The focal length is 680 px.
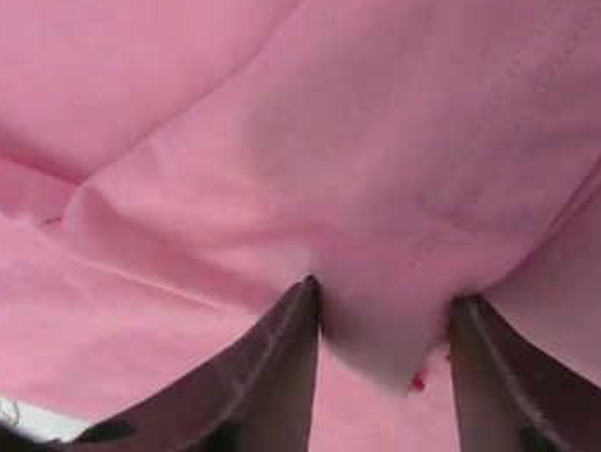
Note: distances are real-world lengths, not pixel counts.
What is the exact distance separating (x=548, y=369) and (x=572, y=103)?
50 mm

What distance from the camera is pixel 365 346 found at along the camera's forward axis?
0.156 metres

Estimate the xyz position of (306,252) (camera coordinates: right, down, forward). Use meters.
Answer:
(0.002, 0.006, 0.156)

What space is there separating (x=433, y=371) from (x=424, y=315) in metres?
0.024

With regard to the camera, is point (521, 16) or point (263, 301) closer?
point (521, 16)

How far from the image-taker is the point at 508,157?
12.6 cm

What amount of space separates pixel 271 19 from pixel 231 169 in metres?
0.034

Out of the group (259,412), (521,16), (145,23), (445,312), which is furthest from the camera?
(145,23)

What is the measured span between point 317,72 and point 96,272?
0.101 metres

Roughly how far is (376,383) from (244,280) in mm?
41

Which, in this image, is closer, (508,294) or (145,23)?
(508,294)

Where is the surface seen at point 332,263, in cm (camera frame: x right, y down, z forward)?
(0.8, 0.8, 15.3)

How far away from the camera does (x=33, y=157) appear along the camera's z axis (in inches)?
8.04

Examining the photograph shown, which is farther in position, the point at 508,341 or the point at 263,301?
the point at 263,301

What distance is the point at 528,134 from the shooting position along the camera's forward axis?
0.122 meters

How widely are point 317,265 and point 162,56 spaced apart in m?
0.063

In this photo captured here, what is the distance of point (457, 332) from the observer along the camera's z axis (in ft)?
0.427

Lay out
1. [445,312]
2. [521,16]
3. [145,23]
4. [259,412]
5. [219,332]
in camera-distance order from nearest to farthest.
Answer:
[259,412] < [521,16] < [445,312] < [145,23] < [219,332]

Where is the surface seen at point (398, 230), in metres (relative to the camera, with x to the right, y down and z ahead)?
(0.021, 0.001, 0.142)

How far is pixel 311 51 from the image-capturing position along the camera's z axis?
136 millimetres

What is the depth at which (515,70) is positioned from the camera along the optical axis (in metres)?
0.119

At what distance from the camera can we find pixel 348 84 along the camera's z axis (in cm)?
13.6

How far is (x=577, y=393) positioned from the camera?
8.3cm
